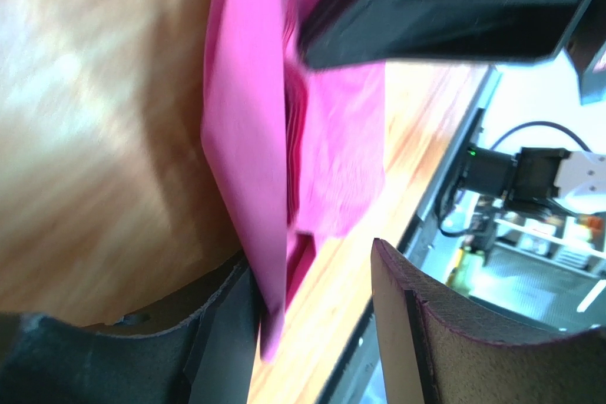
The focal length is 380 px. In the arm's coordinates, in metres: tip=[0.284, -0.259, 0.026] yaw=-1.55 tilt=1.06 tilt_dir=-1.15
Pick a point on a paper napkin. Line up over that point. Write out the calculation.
Paper napkin: at (248, 161)
Where the gripper would land: (291, 238)
Offset right in the picture ≈ -0.028 m
Offset up in the picture ≈ 0.047 m
Picture right, in the arm's axes = (cos(yaw), sin(yaw)) = (cos(-1.55), sin(-1.55)) = (0.021, -1.000)
Picture up, in the arm's axes = (-sin(yaw), cos(yaw)) = (1.000, 0.021)
Move = offset right × picture right + offset up × picture up = -0.028 × (0.021, -1.000) + 0.047 × (1.000, 0.021) = (0.046, 0.029) m
New position = tip + move = (0.284, -0.259) + (0.046, 0.029) = (0.330, -0.230) m
Distance to move = √(0.046² + 0.029²) = 0.054 m
Lined up already (within 0.02 m)? 0.054 ≥ 0.02, so no
